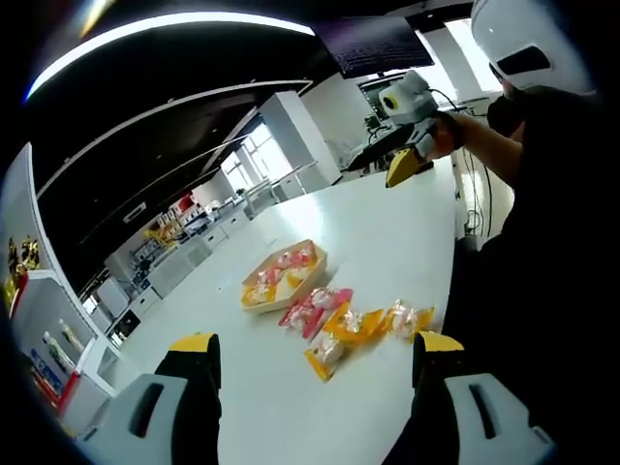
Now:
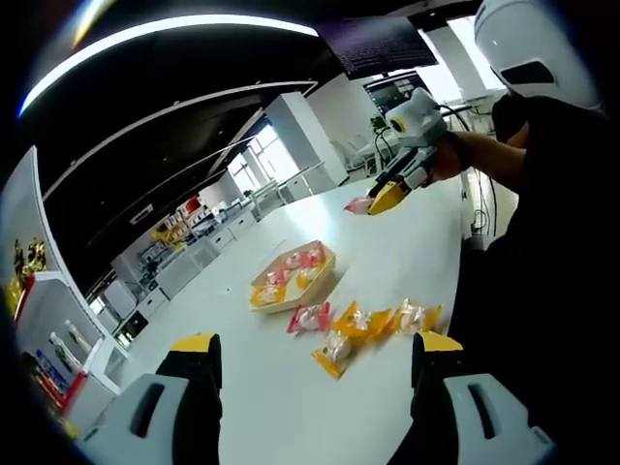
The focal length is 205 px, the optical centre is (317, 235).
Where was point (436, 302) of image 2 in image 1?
[428, 303]
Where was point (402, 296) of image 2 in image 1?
[394, 297]
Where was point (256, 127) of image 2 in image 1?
[250, 126]
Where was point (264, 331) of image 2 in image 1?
[256, 331]
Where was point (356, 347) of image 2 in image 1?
[348, 349]
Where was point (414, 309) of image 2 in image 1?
[406, 310]
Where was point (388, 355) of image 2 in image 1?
[381, 356]
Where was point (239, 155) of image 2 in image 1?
[233, 153]
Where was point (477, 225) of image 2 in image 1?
[470, 225]
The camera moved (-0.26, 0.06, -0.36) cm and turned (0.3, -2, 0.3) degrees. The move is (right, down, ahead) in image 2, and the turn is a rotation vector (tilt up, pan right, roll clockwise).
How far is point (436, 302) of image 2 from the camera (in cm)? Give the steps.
Same point in image 1: (428, 303)
Lens distortion: too large to triangulate
Depth ≈ 21.3 cm
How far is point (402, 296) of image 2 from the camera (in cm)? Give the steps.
Same point in image 1: (394, 297)
Lens distortion: too large to triangulate
Depth ≈ 25.4 cm
